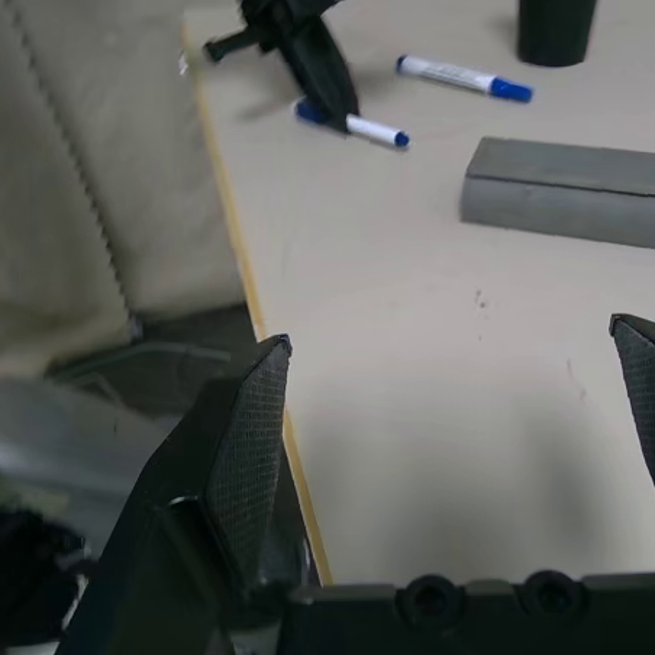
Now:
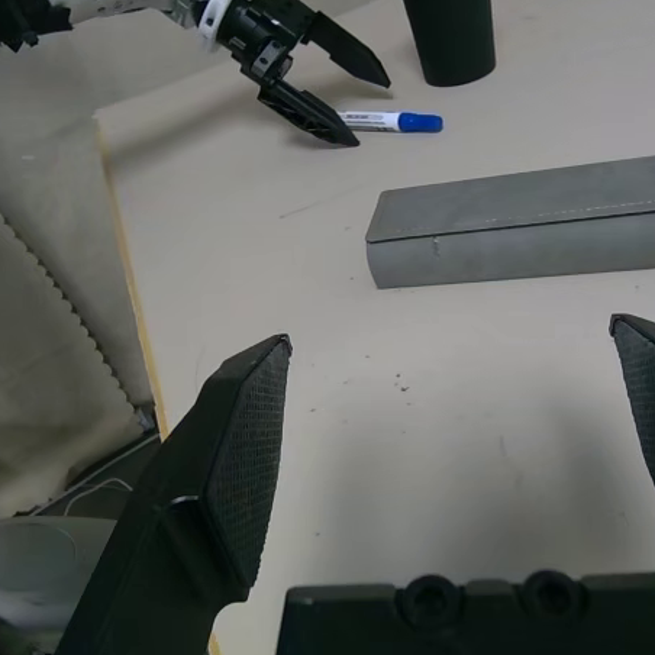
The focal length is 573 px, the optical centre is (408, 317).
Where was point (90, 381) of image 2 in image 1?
[92, 280]
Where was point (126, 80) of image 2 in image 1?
out of view
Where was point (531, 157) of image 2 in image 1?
[613, 143]
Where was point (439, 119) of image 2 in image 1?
[530, 92]
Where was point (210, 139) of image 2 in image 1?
hidden
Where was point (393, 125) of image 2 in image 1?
[485, 87]
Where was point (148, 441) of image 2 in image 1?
[138, 351]
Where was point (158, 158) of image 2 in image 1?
[247, 67]
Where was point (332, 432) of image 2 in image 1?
[417, 330]
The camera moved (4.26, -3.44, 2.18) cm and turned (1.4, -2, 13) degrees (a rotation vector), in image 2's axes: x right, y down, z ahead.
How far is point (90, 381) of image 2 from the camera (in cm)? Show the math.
In image 1: (92, 280)
Lens distortion: small
Without the rotation = (92, 280) rotated by (-1.4, 2, -13) degrees = (119, 363)
Disparity in x = 119 - 90 = 29 px
Pixels from centre = 119 - 408 = -289 px
Depth = (focal length × move right - pixels from centre × move ahead) / disparity = (573 × 4.26 - (-289) × 2.18) / 29 = (2440.98 - (-630.02)) / 29 = 3071 / 29 = 105.9 cm
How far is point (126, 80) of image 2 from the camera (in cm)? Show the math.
In image 1: out of view, so can't triangulate
Depth by eye ≈ 88.9 cm
